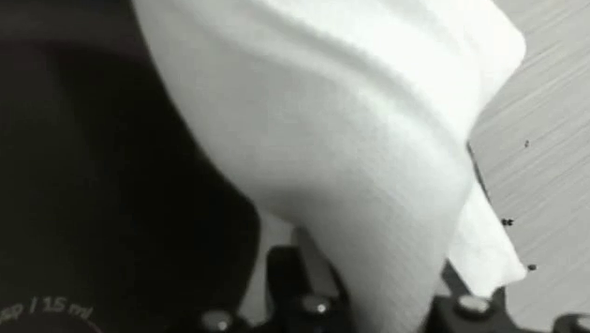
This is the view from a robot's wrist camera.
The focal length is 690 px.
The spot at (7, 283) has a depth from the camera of 226 mm.
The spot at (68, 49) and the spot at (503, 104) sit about 180 mm from each other.
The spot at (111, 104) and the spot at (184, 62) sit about 98 mm from each other.
